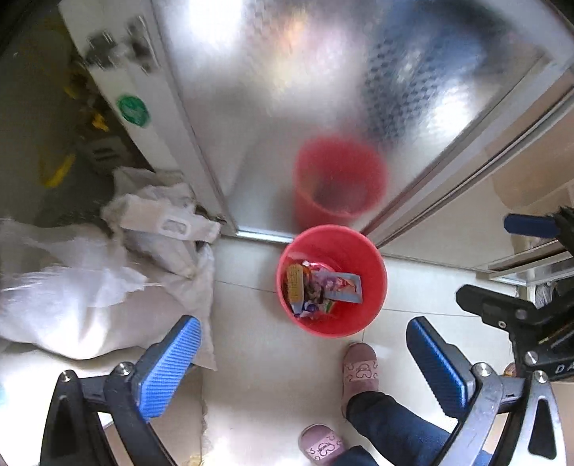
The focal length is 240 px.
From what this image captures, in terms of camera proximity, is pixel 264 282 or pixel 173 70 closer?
pixel 173 70

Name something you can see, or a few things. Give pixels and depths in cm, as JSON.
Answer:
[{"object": "flat pink-and-blue package", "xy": [339, 287], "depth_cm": 55.7}, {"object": "yellow-bristled scrubbing brush", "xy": [293, 283], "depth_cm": 55.6}, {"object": "patterned metal door", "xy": [298, 79], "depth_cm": 18.9}, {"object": "red bucket", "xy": [374, 262], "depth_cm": 46.6}]

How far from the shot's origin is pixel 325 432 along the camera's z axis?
1.620 ft

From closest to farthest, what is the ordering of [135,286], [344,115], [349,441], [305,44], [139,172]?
[305,44], [344,115], [135,286], [139,172], [349,441]

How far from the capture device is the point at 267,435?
1.732 feet

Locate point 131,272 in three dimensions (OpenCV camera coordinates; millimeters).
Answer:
(-208, 49, 275)

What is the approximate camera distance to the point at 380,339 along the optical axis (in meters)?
0.626

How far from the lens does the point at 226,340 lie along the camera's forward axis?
59.9 centimetres

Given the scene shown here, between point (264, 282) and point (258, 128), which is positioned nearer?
point (258, 128)

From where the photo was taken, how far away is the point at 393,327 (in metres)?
0.636

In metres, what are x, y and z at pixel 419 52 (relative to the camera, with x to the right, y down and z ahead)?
(0.099, -0.143, 0.131)

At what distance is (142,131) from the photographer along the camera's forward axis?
10.45 inches

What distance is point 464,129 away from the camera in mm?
191

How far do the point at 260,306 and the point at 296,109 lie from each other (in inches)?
20.49

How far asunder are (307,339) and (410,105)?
59.5 cm

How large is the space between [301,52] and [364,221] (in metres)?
0.374

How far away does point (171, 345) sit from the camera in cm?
7.8

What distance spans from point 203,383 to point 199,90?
2.230 feet
